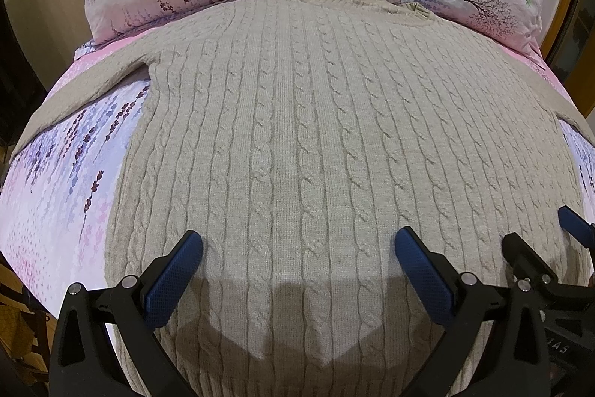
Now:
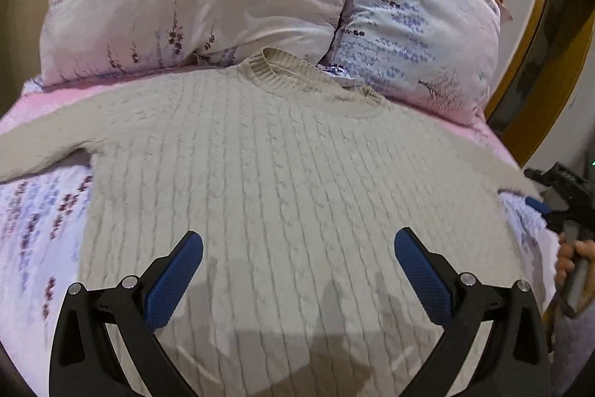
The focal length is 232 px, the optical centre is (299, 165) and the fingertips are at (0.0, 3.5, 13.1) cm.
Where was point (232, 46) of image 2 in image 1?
out of view
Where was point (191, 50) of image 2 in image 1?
out of view
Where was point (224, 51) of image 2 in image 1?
out of view
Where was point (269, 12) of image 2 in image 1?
out of view
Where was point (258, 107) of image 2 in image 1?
[308, 14]
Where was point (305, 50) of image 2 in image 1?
out of view
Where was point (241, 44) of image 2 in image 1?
out of view
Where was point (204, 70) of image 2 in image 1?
out of view
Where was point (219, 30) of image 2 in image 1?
out of view
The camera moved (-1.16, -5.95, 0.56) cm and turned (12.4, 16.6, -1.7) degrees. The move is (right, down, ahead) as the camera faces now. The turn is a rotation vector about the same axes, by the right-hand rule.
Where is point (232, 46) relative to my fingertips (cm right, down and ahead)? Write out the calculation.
Same point in image 1: out of view, so can't triangulate
Depth ≈ 26.6 cm
Right of the camera ≈ -8.7 cm
Down from the camera ≈ -15.6 cm
Offset = (right, down, depth) - fingertips = (-8.7, -15.6, 26.6) - (0.0, 3.5, 13.1) = (-8.7, -19.1, 13.5) cm
Is that point where the fingertips would close? no
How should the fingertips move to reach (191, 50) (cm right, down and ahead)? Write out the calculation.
Same point in image 1: out of view, so can't triangulate
Depth ≈ 25.7 cm
Right of the camera ≈ -14.4 cm
Down from the camera ≈ -15.3 cm
Offset = (right, down, depth) - fingertips = (-14.4, -15.3, 25.7) - (0.0, 3.5, 13.1) = (-14.4, -18.8, 12.6) cm
Is that point where the fingertips would close? no
